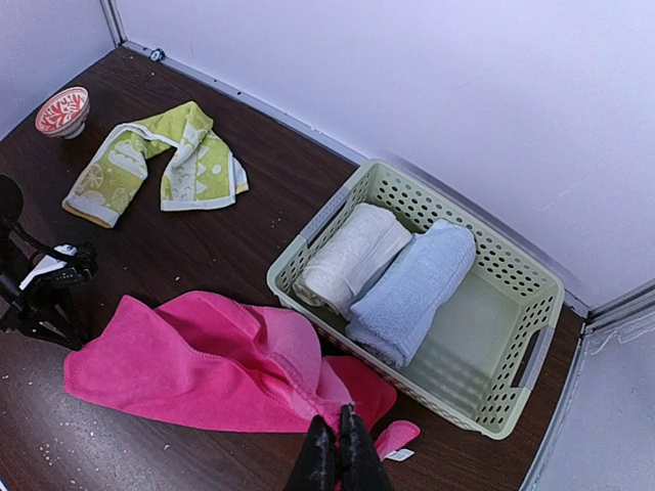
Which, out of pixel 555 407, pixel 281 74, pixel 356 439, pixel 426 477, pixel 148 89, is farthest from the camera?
pixel 148 89

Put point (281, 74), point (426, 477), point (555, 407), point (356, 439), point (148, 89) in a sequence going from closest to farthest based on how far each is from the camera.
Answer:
point (356, 439) → point (426, 477) → point (555, 407) → point (281, 74) → point (148, 89)

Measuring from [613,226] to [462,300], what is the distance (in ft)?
0.74

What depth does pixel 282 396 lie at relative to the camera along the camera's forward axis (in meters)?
0.34

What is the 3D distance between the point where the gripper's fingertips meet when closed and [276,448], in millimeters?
296

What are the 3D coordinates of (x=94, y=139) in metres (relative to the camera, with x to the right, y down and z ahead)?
(-0.421, -0.184, 0.497)

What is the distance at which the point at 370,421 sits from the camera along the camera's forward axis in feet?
1.11

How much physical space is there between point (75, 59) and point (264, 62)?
21.73 inches

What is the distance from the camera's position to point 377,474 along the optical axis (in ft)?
0.20

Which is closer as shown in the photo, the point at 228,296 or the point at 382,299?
the point at 382,299

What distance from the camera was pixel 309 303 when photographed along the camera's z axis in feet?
1.27

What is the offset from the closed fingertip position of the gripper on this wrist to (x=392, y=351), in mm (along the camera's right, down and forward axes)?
(58, 52, 237)

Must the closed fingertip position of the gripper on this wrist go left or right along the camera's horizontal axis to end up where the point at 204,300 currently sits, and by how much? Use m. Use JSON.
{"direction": "left", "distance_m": 0.149}

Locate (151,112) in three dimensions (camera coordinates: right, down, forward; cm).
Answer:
(-32.2, -23.5, 53.2)

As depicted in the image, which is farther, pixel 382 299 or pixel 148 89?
pixel 148 89

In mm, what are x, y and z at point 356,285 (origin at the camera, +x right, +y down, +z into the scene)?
(26, 46, 377)

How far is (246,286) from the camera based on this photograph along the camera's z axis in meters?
0.41

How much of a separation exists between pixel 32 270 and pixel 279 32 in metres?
0.45

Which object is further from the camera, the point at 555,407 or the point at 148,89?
the point at 148,89

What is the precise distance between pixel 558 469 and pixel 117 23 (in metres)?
1.22

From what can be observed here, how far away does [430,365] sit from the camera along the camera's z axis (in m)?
0.38

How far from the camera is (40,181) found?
44.8cm

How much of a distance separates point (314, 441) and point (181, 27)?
0.72 metres

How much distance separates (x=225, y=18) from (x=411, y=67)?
0.33m

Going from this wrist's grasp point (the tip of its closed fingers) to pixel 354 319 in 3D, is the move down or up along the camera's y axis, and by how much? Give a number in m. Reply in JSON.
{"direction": "down", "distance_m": 0.024}

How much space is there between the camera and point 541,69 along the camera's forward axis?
0.28 meters

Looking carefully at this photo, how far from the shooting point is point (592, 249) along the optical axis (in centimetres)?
38.3
